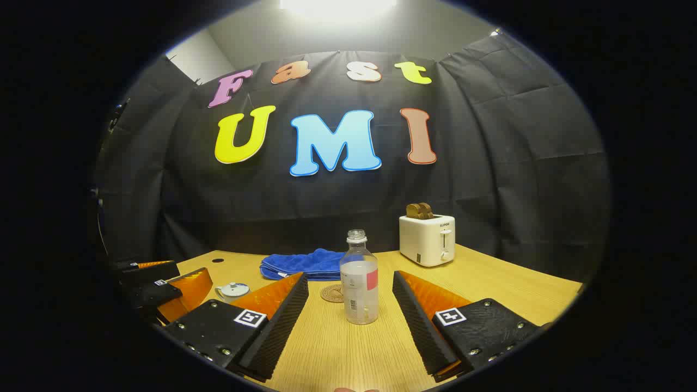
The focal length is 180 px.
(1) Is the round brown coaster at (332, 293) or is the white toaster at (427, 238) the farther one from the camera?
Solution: white toaster
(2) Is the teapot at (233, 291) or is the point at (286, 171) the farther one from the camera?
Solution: point at (286, 171)
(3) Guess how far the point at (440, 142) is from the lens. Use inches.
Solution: 25.9
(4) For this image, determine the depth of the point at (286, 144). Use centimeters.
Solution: 65.3
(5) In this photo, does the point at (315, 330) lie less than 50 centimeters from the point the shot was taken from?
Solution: yes
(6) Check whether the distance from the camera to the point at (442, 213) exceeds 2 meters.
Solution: no
